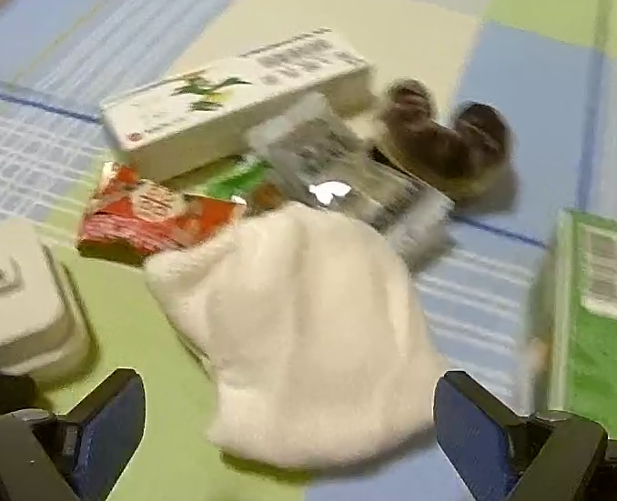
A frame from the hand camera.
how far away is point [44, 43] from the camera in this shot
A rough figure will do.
37 cm
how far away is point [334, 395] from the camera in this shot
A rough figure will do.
21 cm
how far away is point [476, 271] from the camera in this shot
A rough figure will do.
28 cm
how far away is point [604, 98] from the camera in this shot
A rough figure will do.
36 cm
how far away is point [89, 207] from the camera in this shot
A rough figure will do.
27 cm
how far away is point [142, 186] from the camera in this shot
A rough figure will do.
27 cm
